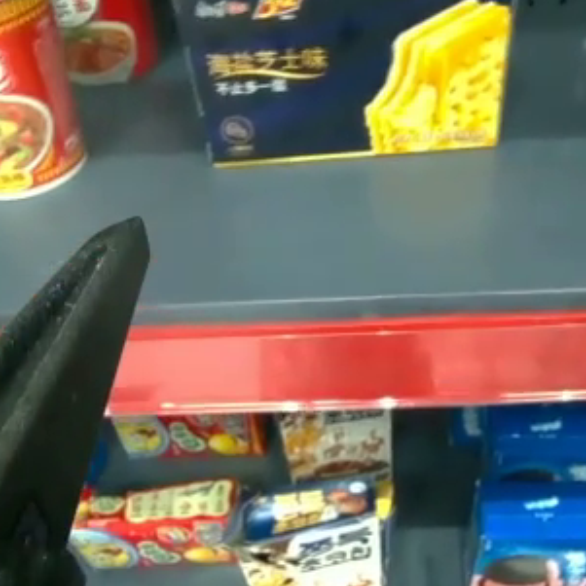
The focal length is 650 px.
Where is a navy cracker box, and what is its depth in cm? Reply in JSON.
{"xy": [347, 36], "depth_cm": 29.1}
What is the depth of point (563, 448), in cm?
51.5
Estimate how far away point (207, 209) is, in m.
0.30
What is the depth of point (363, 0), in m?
0.28
